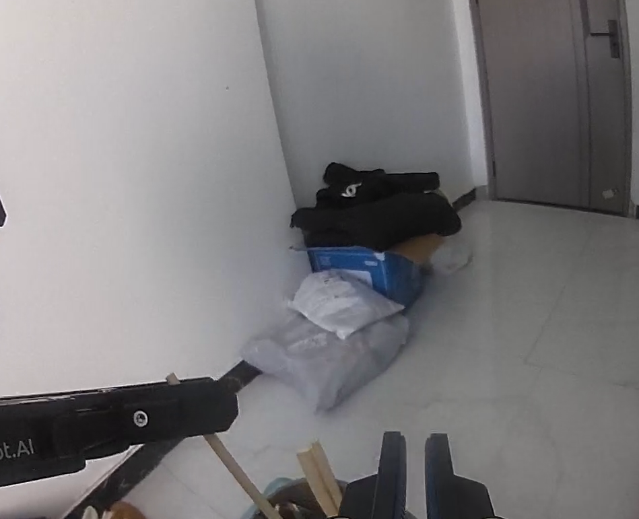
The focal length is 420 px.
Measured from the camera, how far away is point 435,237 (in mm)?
1348

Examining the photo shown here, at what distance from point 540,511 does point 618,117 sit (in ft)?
6.464

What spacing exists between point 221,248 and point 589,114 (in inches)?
74.97

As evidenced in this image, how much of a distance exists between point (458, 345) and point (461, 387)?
187 millimetres

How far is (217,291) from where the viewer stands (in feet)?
3.808

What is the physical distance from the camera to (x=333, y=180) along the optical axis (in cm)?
143.8

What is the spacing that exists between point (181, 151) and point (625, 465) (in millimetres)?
1292

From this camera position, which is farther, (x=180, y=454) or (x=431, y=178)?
(x=431, y=178)

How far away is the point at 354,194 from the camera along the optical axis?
1.240 m

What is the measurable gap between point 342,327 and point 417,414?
32.2 centimetres

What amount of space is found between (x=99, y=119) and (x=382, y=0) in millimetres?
1276

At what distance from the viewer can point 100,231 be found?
902 millimetres

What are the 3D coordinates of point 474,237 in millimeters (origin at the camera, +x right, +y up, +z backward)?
(717, 115, -1856)

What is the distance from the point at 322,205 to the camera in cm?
130.2

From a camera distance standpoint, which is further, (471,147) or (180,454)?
(471,147)

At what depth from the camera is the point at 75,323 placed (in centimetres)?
86.8

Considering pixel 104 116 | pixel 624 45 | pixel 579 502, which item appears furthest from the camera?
pixel 624 45

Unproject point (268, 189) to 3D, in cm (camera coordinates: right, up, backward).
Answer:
(-15.8, 21.4, -125.1)

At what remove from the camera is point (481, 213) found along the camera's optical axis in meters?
2.147

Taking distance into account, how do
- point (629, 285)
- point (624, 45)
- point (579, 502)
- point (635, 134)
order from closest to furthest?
point (579, 502), point (629, 285), point (624, 45), point (635, 134)

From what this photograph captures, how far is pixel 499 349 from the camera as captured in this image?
1088 mm

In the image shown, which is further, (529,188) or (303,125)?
(529,188)

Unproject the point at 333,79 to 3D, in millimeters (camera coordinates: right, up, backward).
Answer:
(21, 663, -1428)
